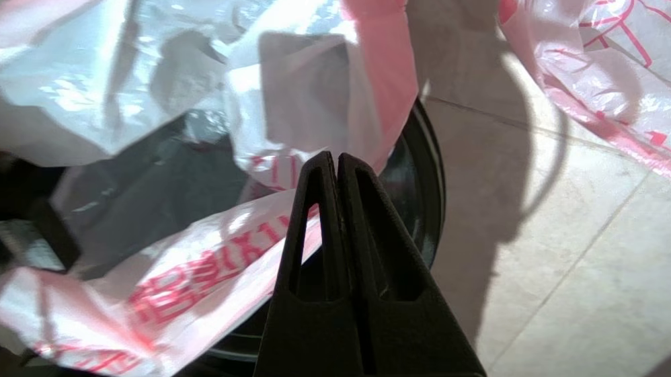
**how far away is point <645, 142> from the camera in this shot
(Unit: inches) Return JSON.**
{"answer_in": 10.6}

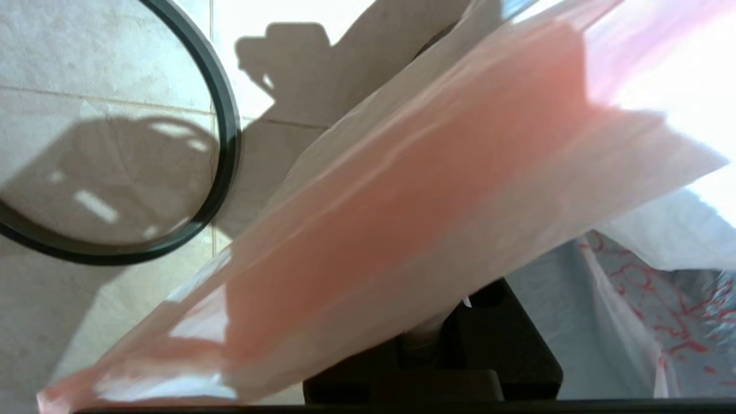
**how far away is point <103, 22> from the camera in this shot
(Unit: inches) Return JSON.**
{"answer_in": 11.2}

